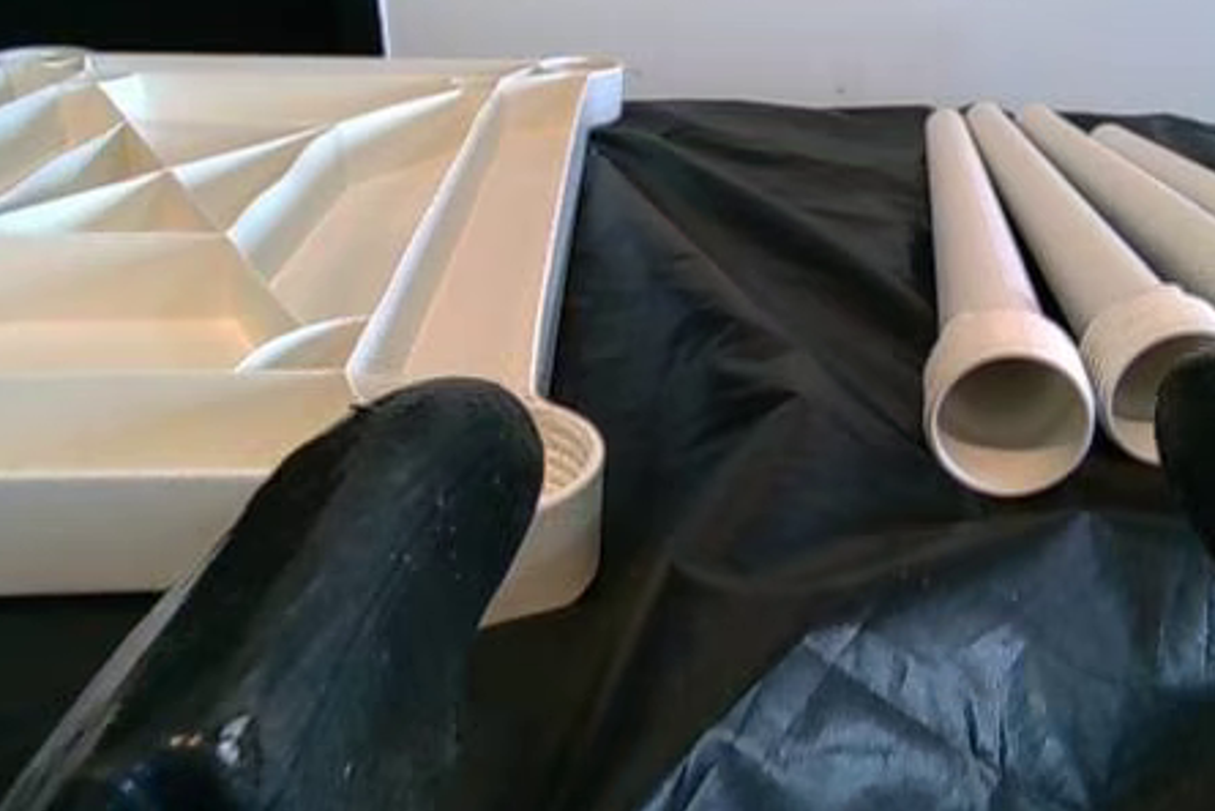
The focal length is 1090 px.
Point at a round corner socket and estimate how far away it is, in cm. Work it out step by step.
Location: (1030, 383)
Edge pixels: (1008, 312), (1008, 495)
Span in pixels = 495 - 312 = 183 px
Actual span ≈ 5.4 cm
Distance from the camera = focal length × actual span / span in pixels = 1090 × 5.4 / 183 = 32.2 cm
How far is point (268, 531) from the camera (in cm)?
6.9
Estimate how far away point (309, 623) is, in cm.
6.3
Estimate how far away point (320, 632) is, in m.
0.063
